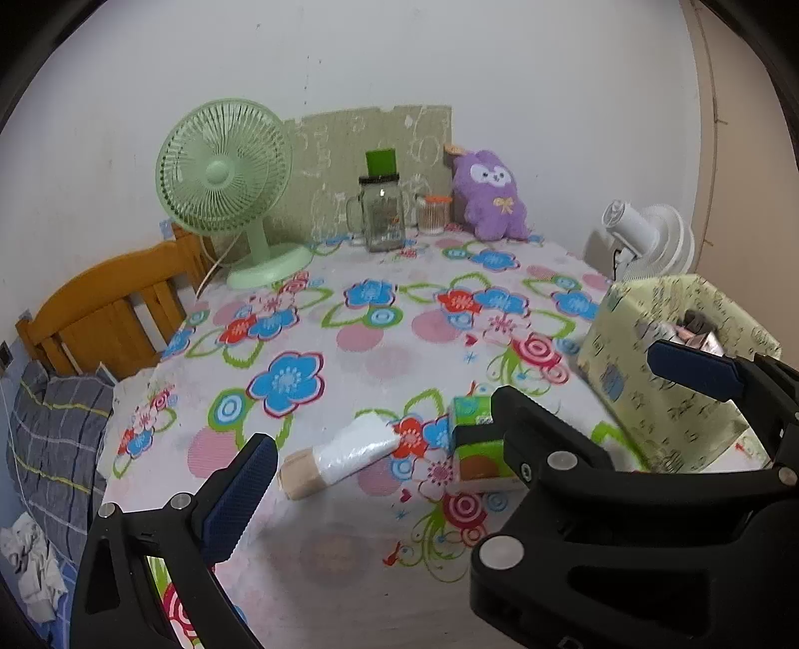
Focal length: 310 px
Operator: i need the depth for the white plastic-wrapped roll
Robot: 20.4 cm
Operator: I'd like to know the width of the white plastic-wrapped roll.
Robot: 2.9 cm
